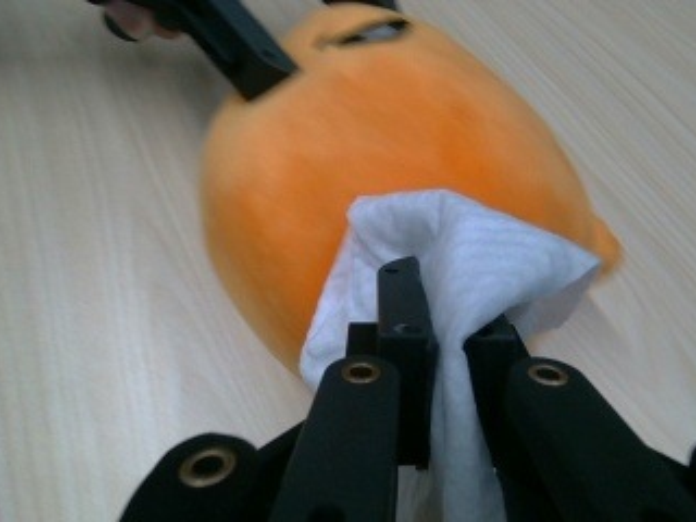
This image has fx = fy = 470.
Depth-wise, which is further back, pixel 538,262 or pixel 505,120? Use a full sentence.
Of pixel 538,262 and pixel 505,120, the one sitting further away is pixel 505,120.

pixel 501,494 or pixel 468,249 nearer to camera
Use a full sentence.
For pixel 501,494 versus pixel 468,249, closer to the camera is pixel 501,494.

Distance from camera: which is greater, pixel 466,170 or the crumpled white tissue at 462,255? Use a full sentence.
Of pixel 466,170 and the crumpled white tissue at 462,255, the one farther from the camera is pixel 466,170.

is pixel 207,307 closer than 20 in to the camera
Yep.

